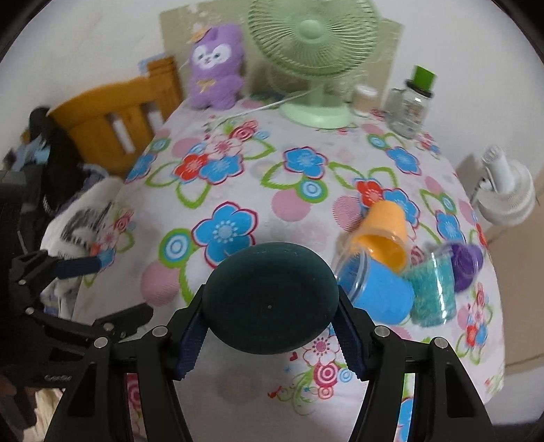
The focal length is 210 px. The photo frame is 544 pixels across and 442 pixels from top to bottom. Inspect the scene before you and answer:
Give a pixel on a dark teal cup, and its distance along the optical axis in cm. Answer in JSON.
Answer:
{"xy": [270, 297], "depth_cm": 8.6}

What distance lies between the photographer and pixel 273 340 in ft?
0.282

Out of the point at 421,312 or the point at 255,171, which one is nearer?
the point at 421,312

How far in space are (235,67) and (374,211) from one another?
1.399ft

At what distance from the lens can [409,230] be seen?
0.908 ft

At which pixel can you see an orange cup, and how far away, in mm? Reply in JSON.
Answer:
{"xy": [383, 233], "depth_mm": 191}

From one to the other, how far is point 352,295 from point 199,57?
0.534m

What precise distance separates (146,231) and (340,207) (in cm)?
27.9

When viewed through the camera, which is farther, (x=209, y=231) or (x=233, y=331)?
(x=209, y=231)

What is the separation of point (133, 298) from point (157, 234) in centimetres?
9.4

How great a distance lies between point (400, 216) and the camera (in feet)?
0.736

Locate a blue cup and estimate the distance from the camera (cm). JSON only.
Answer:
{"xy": [381, 292], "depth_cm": 16.5}

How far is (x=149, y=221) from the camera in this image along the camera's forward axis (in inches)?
10.91

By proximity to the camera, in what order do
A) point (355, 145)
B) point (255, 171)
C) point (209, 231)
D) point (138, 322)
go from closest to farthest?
point (138, 322)
point (209, 231)
point (255, 171)
point (355, 145)

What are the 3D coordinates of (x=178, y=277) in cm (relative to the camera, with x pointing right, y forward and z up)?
(-11.3, 23.3, -6.6)

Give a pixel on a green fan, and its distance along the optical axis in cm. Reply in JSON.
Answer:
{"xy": [313, 55], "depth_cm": 26.2}

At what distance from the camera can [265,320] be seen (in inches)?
3.37

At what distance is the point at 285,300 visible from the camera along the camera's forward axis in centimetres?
8.6

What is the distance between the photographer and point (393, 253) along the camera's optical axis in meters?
0.197

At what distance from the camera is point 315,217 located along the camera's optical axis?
0.284 m

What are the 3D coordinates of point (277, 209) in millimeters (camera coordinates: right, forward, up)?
(7, 290, 16)

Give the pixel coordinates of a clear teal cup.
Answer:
(432, 292)

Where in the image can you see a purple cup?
(465, 261)
